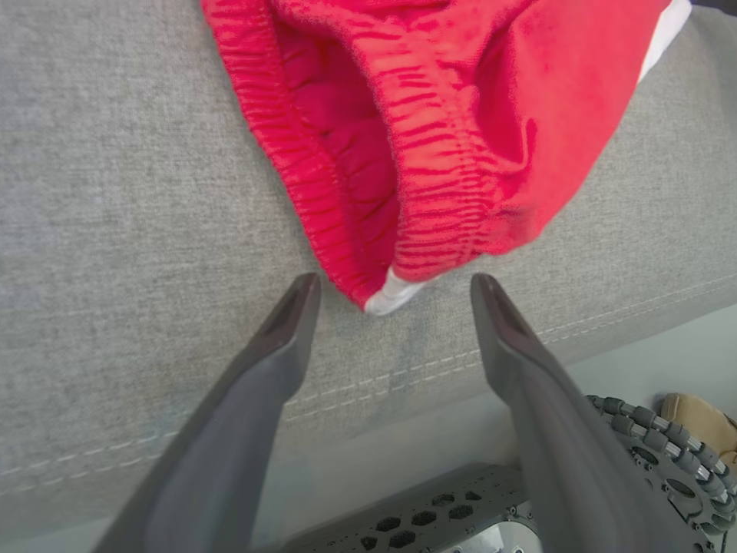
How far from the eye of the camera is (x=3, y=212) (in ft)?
0.295

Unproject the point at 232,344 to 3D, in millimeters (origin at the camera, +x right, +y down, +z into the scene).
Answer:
(-40, 20, 111)

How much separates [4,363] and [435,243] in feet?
0.358

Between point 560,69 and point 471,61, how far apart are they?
0.114ft

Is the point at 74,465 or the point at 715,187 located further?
the point at 715,187

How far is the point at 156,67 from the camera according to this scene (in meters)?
0.102

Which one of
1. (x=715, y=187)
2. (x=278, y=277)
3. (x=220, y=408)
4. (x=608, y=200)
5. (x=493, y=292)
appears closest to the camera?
(x=220, y=408)

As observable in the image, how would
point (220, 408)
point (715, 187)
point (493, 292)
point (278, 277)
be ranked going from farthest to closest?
1. point (715, 187)
2. point (278, 277)
3. point (493, 292)
4. point (220, 408)

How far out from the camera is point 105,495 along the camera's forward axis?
4.23 inches

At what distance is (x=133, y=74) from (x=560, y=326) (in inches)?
7.06

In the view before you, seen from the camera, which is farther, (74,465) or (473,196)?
(74,465)

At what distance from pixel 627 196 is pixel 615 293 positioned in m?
0.047

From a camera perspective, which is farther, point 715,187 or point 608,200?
point 715,187

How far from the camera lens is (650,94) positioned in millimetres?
176

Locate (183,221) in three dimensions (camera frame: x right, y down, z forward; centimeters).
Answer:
(-5.1, -1.5, 10.4)

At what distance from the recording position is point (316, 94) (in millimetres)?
109

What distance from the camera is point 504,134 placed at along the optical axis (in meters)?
0.084

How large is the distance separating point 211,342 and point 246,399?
0.147ft

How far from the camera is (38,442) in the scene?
97 millimetres

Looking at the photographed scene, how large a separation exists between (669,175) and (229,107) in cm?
21.0

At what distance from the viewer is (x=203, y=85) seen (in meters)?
0.106

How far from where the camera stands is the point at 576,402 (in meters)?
0.066

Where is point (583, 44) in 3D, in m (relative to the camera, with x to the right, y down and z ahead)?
(0.064, -0.069, 0.104)
